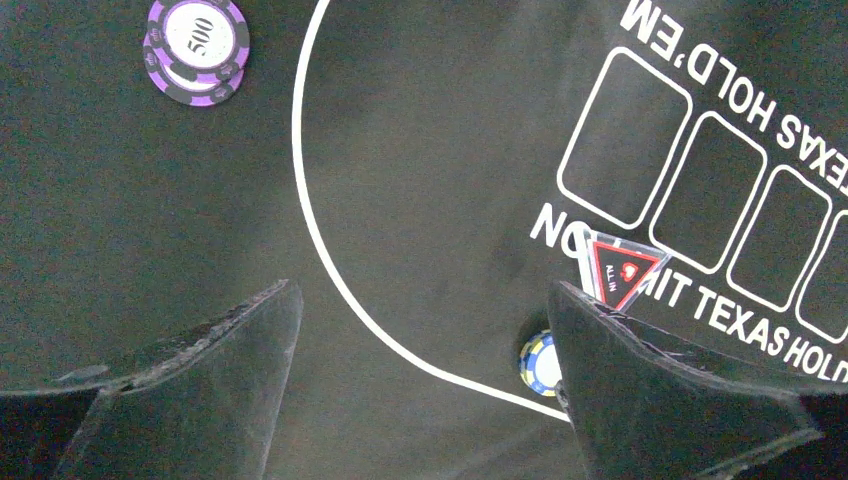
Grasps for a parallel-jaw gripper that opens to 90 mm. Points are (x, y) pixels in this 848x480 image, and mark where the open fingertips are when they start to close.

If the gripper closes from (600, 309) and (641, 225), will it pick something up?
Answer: Yes

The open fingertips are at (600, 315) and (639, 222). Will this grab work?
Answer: Yes

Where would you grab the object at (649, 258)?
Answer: [[604, 317], [633, 224]]

